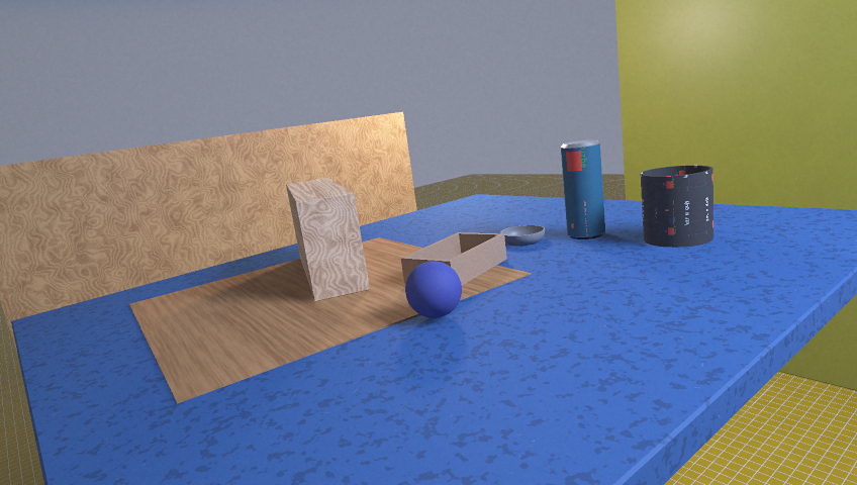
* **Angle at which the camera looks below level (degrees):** 13
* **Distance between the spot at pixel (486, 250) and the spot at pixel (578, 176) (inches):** 7.0
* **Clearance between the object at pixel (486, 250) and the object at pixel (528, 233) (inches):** 2.3
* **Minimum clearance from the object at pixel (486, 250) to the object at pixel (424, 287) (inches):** 2.0
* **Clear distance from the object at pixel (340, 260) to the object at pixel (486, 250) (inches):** 1.7
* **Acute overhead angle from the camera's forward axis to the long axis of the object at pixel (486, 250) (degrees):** 39
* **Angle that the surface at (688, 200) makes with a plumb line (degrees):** 0
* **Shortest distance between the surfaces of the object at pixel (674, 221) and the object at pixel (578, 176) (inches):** 2.2
